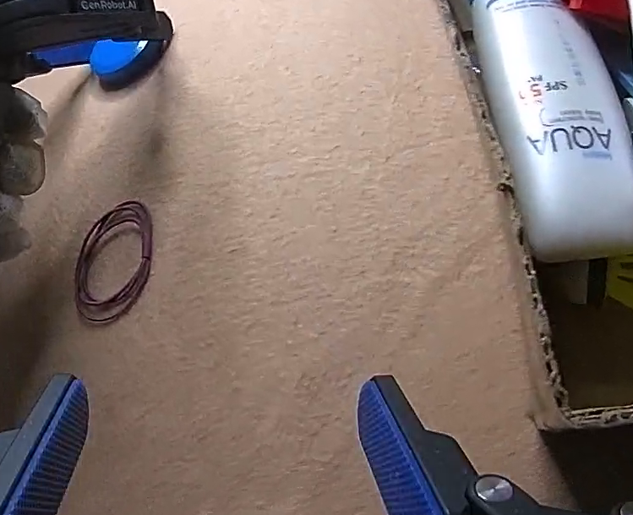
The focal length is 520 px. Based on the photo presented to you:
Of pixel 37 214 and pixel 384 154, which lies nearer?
pixel 384 154

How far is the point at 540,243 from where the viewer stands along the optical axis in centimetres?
13.1

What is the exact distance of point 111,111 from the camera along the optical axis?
0.28 metres

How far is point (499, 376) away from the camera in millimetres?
165

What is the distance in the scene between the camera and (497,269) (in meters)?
0.18

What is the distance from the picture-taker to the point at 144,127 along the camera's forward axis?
263mm

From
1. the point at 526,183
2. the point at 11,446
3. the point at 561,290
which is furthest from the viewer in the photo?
the point at 561,290

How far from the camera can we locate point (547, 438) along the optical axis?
152mm

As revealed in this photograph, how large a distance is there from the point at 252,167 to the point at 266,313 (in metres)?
0.07

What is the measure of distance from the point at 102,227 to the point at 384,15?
6.96 inches

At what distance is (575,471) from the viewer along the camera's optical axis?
14.5 centimetres

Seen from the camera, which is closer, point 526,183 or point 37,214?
point 526,183

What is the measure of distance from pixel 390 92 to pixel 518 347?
4.67 inches

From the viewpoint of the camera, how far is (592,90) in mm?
139

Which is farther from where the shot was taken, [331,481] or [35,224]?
[35,224]

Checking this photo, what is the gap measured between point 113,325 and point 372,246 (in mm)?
121

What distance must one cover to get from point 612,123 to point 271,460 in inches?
6.25

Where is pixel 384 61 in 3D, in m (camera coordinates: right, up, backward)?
(0.033, 0.088, -0.225)

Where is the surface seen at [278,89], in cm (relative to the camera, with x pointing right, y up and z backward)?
(-1.6, 8.0, -24.0)

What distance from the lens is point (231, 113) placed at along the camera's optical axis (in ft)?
0.80

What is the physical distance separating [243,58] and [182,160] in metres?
0.06

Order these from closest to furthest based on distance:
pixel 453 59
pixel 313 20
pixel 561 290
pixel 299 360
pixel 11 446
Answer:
pixel 11 446 → pixel 561 290 → pixel 299 360 → pixel 453 59 → pixel 313 20

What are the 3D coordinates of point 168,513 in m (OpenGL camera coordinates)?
(-0.054, -0.102, -0.182)
